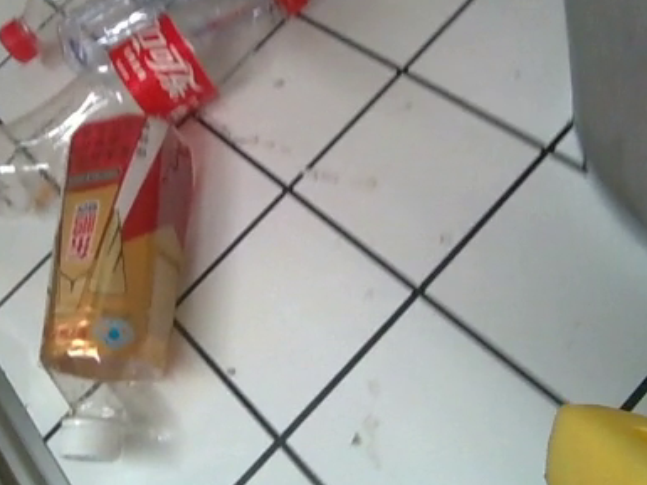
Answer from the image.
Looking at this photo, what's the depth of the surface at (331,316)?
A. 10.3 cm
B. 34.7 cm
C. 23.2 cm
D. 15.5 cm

B

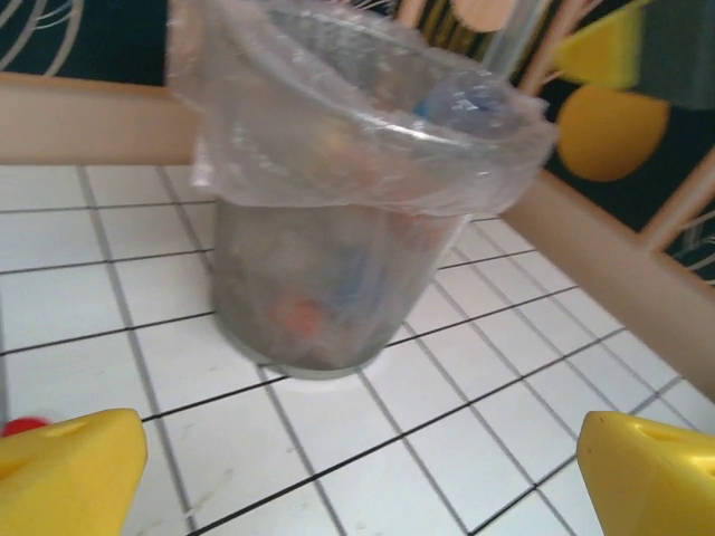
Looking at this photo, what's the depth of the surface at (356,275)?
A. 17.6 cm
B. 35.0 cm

B

